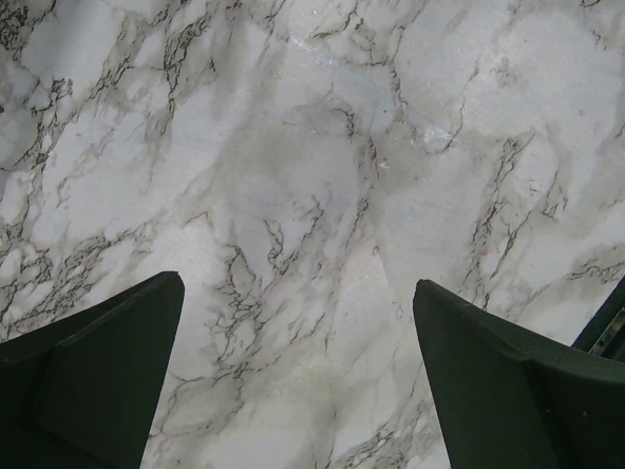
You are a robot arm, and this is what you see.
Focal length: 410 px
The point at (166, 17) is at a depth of 225 mm.
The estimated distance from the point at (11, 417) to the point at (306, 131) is 202 mm.
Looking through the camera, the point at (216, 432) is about 273 mm away.
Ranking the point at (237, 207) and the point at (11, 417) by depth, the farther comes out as the point at (237, 207).
